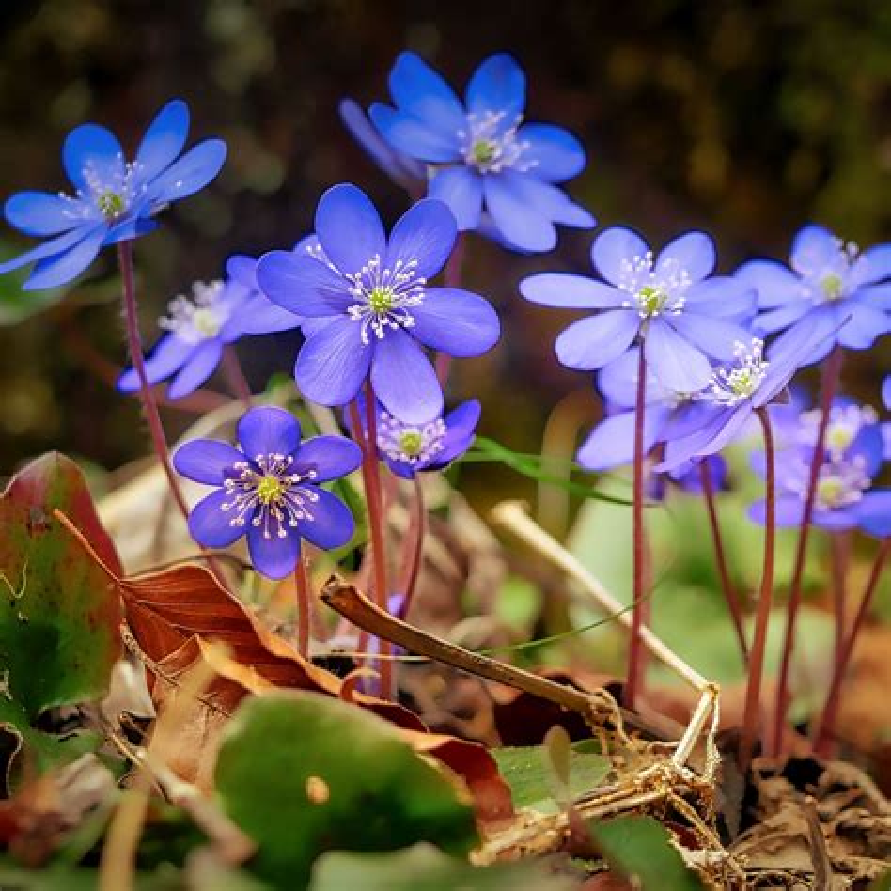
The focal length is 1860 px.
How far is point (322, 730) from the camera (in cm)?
19.1
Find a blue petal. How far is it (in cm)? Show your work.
Location: (570, 292)
Edge pixels: (519, 286), (626, 299)
Apparent size = √((626 - 519)² + (299 - 286)²) = 108 px
Physical size ≈ 1.4 cm
Depth = focal length × physical size / apparent size = 1860 × 1.4 / 108 = 24.1 cm
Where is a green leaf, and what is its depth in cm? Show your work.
Location: (536, 468)
Edge pixels: (474, 448), (630, 502)
Apparent size = √((630 - 474)² + (502 - 448)²) = 165 px
Physical size ≈ 2.3 cm
Depth = focal length × physical size / apparent size = 1860 × 2.3 / 165 = 25.9 cm
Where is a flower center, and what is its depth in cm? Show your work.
Location: (267, 495)
Edge pixels: (224, 484), (314, 502)
Apparent size = √((314 - 224)² + (502 - 484)²) = 92 px
Physical size ≈ 1.1 cm
Depth = focal length × physical size / apparent size = 1860 × 1.1 / 92 = 22.2 cm
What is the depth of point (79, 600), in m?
0.232
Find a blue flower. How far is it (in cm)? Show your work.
Location: (376, 305)
Edge pixels: (320, 202), (438, 412)
Apparent size = √((438 - 320)² + (412 - 202)²) = 241 px
Physical size ≈ 2.9 cm
Depth = focal length × physical size / apparent size = 1860 × 2.9 / 241 = 22.4 cm
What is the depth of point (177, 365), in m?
0.262
